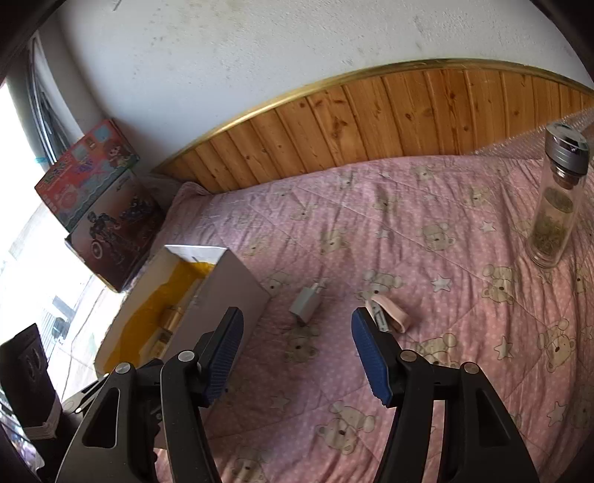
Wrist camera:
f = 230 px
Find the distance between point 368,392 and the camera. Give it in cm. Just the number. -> 21
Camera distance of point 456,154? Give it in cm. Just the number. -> 40
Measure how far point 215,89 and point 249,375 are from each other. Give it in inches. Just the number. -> 27
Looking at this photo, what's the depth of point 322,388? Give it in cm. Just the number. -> 23
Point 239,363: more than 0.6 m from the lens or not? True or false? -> False.
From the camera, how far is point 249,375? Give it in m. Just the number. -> 0.28
